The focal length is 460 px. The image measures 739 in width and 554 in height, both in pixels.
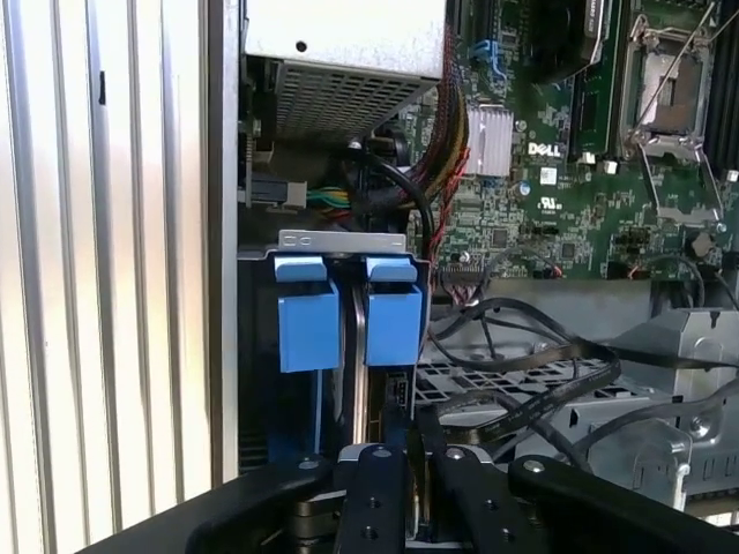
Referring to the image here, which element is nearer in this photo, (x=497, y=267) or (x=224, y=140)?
(x=224, y=140)

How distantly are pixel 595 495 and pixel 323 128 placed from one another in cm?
19.5

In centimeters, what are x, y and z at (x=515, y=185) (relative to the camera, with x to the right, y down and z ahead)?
(10.2, -6.8, 31.6)

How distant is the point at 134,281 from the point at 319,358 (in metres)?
0.181

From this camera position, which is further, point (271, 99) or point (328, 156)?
point (328, 156)

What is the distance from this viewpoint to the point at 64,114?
26.0 centimetres

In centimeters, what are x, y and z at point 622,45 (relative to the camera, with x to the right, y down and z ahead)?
(17.7, -16.6, 31.5)

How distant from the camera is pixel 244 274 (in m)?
0.152

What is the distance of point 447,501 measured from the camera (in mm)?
93

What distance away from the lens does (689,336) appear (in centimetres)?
27.4

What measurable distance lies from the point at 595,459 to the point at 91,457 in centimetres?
30.6

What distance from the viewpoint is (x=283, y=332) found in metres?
0.152

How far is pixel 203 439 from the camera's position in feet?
1.011

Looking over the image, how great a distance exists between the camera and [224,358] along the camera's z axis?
0.452 feet

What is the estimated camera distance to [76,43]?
25.7cm

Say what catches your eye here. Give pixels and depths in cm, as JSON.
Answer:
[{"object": "disk", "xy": [393, 324], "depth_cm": 16.2}]

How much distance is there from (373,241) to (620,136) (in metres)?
0.271

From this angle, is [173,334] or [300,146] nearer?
[300,146]
